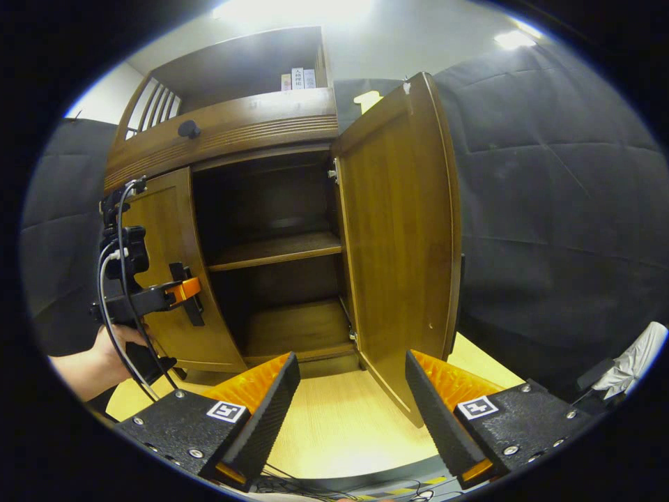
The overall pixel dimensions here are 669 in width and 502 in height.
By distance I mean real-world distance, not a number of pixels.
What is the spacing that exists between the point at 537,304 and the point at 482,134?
749 millimetres

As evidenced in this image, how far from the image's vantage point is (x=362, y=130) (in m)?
0.244

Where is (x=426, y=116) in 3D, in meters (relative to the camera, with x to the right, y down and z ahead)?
(0.070, -0.121, 0.133)

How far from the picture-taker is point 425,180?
0.163m

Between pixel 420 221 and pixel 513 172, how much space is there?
0.712 m

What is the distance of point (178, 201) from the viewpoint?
0.332m

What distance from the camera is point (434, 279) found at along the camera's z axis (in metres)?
0.178

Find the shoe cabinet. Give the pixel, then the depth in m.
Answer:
(231, 132), 0.331 m

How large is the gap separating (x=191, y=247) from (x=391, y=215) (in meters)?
0.360

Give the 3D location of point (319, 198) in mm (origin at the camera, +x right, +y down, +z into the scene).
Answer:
(-54, -208, 757)

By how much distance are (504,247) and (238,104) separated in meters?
0.915

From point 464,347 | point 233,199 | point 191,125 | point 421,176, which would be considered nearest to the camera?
point 421,176

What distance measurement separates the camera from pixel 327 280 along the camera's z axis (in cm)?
83.8

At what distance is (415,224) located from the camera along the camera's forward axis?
0.191 metres

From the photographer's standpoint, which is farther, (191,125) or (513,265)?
(513,265)

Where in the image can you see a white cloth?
(634, 359)

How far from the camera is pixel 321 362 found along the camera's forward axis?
0.565 m

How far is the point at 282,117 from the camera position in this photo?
34.0 cm

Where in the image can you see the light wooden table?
(336,433)

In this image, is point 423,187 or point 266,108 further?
point 266,108
